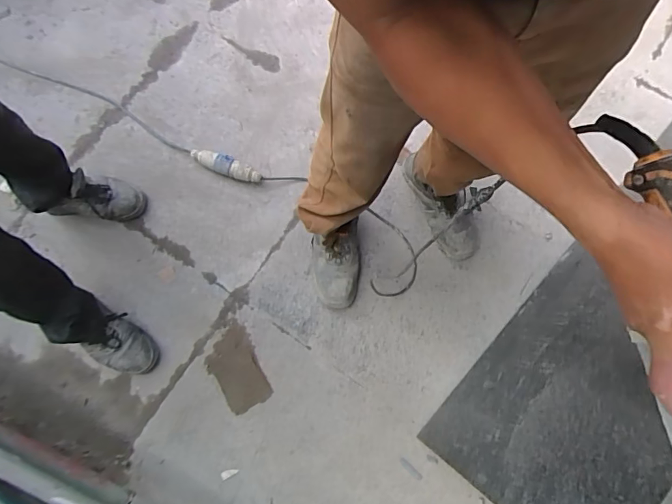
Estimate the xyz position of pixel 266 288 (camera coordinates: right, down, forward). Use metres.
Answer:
(-0.179, 0.094, 1.112)

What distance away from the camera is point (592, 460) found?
0.58 m

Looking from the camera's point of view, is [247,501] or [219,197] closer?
[247,501]

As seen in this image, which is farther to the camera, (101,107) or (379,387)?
(101,107)

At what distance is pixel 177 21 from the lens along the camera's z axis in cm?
124.1

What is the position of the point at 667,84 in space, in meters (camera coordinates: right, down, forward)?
(0.966, -0.488, 1.270)

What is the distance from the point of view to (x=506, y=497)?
0.65 m

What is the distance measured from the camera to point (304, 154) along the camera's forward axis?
1.19m

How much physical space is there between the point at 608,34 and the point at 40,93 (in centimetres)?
130.4

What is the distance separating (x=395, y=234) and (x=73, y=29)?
3.461ft

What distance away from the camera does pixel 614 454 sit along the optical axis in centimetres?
55.9

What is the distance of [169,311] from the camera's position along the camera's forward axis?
42.57 inches

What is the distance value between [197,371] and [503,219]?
0.87m

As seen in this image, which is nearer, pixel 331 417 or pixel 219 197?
pixel 331 417

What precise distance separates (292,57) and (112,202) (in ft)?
2.11

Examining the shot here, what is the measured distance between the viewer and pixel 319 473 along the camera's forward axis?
1.00 meters

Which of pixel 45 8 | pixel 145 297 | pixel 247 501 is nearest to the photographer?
pixel 247 501

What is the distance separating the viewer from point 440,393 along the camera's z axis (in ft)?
3.45

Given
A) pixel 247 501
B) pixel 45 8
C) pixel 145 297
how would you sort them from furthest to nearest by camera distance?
pixel 45 8
pixel 145 297
pixel 247 501

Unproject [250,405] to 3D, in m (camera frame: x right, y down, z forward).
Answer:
(-0.205, 0.368, 1.039)

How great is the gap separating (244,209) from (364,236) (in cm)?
32.8

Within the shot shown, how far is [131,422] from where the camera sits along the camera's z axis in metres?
1.04

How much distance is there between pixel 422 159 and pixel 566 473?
669 millimetres
